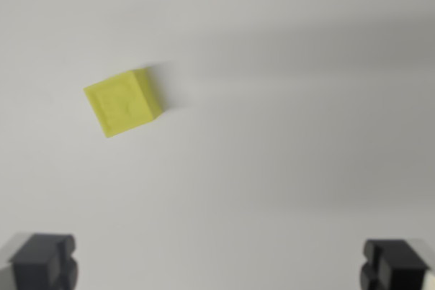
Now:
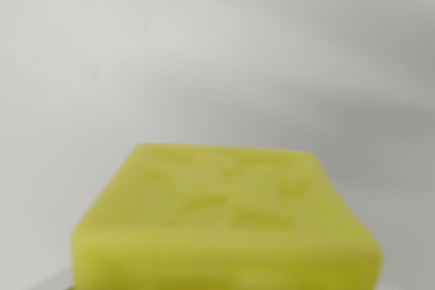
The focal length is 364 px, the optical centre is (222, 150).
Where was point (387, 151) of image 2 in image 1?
[231, 69]
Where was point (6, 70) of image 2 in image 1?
[5, 116]
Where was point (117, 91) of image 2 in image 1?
[65, 102]
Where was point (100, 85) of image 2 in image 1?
[56, 103]
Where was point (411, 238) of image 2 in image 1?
[277, 116]
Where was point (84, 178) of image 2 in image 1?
[71, 161]
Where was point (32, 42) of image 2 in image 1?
[12, 95]
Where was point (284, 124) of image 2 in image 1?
[164, 80]
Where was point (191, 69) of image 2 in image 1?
[98, 71]
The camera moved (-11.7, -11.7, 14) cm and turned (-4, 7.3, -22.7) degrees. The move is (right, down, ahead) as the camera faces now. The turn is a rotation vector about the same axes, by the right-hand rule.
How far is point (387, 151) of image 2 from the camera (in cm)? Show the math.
In image 1: (231, 69)
Lens distortion: small
With the camera's turn undone = (231, 69) rotated by (4, -7.3, 22.7) degrees = (222, 43)
Disparity in x = 222 - 387 = -165 px
Pixels from centre = 222 - 222 = 0 px
Depth = (focal length * move right - pixels from centre * move ahead) / disparity = (364 * (-11.7) - 0 * 14) / (-165) = (-4258.8 - 0) / (-165) = -4258.8 / (-165) = 25.8 cm
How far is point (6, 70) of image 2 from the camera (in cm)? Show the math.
In image 1: (5, 116)
Lens distortion: small
With the camera's turn undone = (5, 116) rotated by (4, -7.3, 22.7) degrees = (-27, -13)
Disparity in y = -13 - 70 = -83 px
Pixels from centre = -13 - 150 = -163 px
Depth = (focal length * move down - pixels from centre * move ahead) / disparity = (364 * (-11.7) - (-163) * 14) / (-83) = (-4258.8 - (-2282)) / (-83) = -1976.8 / (-83) = 23.8 cm
